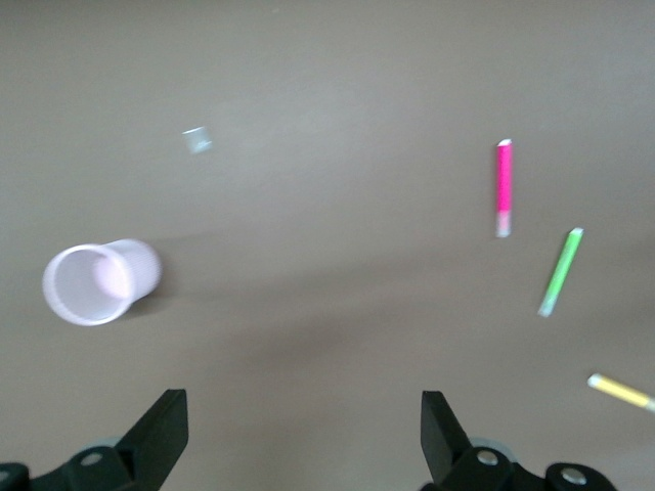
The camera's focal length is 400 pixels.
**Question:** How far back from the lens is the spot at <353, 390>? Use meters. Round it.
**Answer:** Looks like 0.58 meters.

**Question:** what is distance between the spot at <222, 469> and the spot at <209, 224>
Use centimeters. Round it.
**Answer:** They're about 36 centimeters apart.

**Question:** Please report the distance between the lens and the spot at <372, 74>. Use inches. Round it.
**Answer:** Close to 20 inches.

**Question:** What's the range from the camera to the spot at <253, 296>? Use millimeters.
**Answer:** That's 549 millimeters.

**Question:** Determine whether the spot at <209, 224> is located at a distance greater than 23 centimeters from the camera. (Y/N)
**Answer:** Y

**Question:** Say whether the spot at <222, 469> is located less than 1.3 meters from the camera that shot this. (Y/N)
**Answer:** Y

